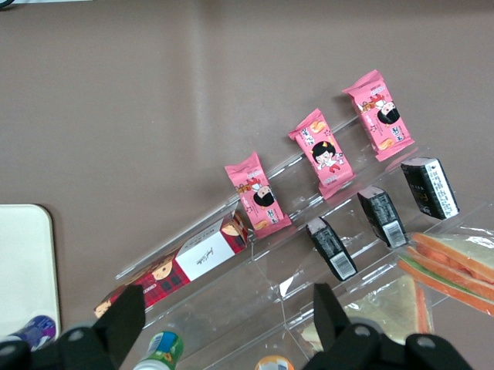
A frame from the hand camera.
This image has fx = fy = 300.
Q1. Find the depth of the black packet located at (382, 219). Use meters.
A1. 0.361 m.

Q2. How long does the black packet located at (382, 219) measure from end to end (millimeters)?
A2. It's about 81 mm long.

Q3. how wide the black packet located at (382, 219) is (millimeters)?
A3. Close to 35 mm.

